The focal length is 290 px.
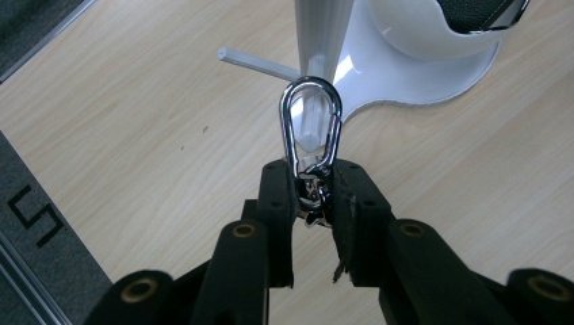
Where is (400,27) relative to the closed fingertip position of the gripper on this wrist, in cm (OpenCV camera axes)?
(8.7, -12.3, 13.6)

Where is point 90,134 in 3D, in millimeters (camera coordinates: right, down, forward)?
(-233, -33, 345)

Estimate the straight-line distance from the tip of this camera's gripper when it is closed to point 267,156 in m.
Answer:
0.214

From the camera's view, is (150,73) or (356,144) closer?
(356,144)

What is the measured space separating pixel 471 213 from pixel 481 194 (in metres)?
0.022

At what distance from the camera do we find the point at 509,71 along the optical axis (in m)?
0.308

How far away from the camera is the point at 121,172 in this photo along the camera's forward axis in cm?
33.8

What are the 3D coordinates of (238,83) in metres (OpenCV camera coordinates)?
(-0.055, -0.090, 0.333)

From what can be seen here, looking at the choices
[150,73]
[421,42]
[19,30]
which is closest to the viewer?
[421,42]

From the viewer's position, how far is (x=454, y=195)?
0.304 m

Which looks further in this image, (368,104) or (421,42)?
(368,104)

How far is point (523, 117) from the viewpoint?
30.4 centimetres

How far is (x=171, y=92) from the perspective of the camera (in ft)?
1.114

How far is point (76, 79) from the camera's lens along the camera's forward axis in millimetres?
351

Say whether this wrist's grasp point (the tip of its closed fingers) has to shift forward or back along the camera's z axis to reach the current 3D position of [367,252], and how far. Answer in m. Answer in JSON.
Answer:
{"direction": "back", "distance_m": 0.038}

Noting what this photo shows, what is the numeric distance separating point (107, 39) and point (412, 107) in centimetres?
36.3

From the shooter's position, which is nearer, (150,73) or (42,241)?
(150,73)

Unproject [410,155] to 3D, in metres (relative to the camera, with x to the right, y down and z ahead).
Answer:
(0.131, -0.008, 0.311)

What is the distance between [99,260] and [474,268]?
41.0cm

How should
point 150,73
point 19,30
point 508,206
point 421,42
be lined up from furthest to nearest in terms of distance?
point 19,30
point 150,73
point 508,206
point 421,42

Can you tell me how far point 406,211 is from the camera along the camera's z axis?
307 mm

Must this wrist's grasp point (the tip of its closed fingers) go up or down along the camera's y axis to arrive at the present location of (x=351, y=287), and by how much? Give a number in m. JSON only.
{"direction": "down", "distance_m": 0.124}

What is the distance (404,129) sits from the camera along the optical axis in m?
0.313

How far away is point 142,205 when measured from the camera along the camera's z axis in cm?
33.3

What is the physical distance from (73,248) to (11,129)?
993 mm

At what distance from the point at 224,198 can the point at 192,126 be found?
0.089 m

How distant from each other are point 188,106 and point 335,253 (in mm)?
231
